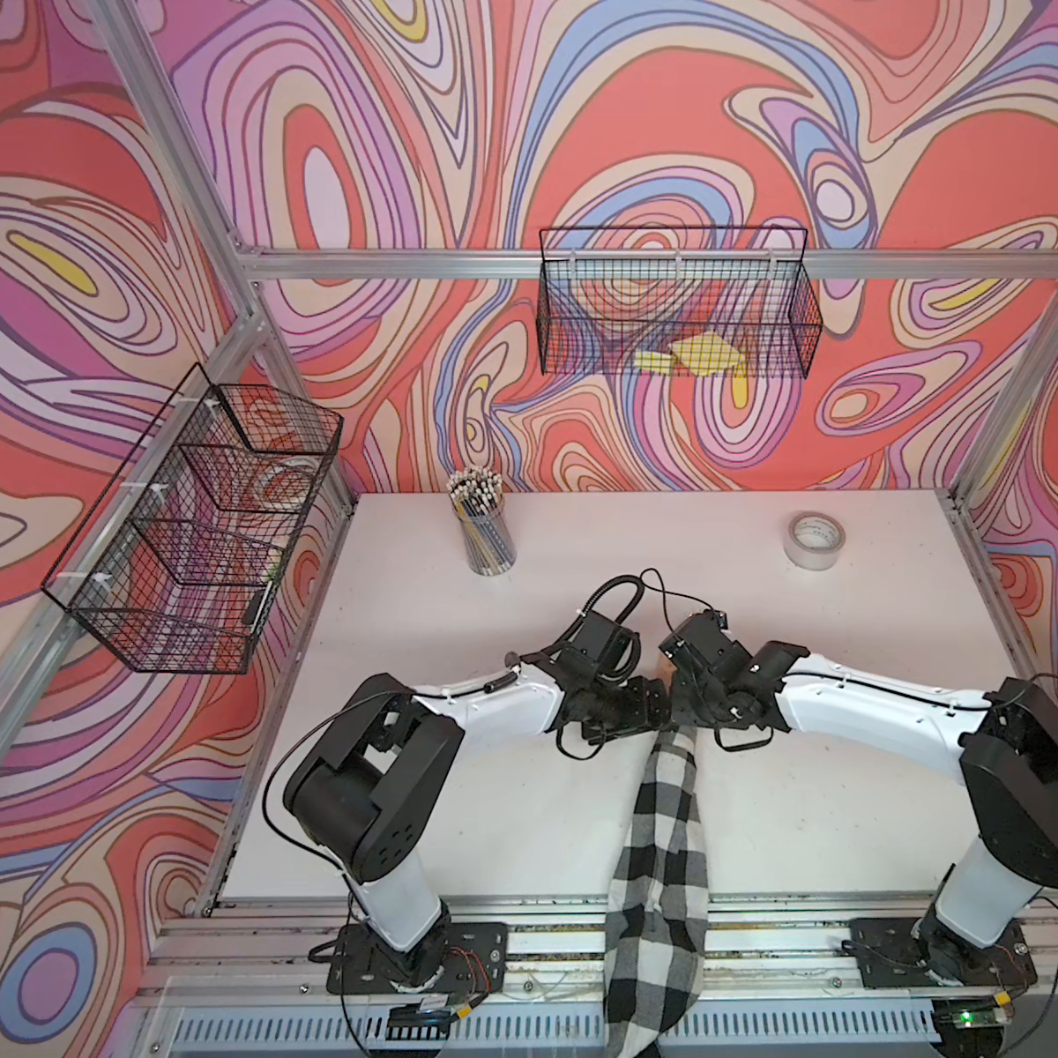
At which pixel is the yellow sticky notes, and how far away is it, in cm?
(705, 353), 92.6 cm
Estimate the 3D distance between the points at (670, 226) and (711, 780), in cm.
77.5
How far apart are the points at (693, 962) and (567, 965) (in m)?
0.150
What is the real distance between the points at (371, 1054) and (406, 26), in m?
1.137
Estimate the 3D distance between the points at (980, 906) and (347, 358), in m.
1.103
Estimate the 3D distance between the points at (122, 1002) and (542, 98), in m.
1.149
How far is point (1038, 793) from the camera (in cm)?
45.6
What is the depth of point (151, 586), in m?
0.716
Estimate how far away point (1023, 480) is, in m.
1.097
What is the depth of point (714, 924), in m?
0.780
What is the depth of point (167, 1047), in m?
0.701
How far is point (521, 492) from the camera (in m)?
1.266
